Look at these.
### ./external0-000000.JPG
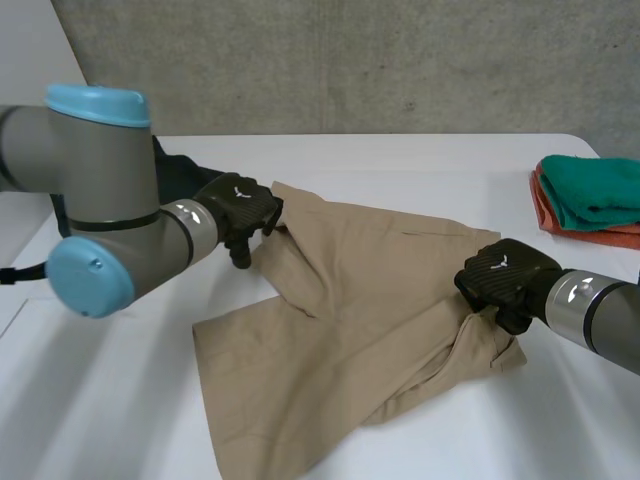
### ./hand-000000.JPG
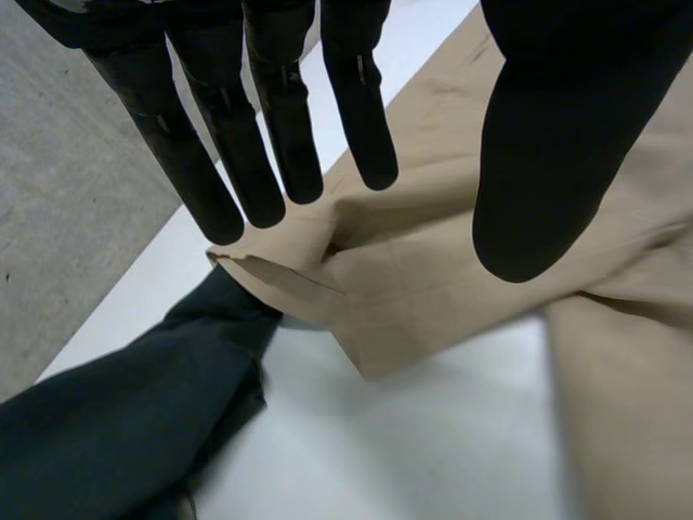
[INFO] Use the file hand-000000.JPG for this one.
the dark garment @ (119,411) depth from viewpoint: 10.1 inches
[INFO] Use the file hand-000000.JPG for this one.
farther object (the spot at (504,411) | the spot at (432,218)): the spot at (432,218)
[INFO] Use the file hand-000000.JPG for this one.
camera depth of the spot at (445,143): 12.6 inches
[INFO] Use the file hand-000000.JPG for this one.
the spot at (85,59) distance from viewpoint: 20.1 inches
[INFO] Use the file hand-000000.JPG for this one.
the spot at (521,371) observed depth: 7.8 inches
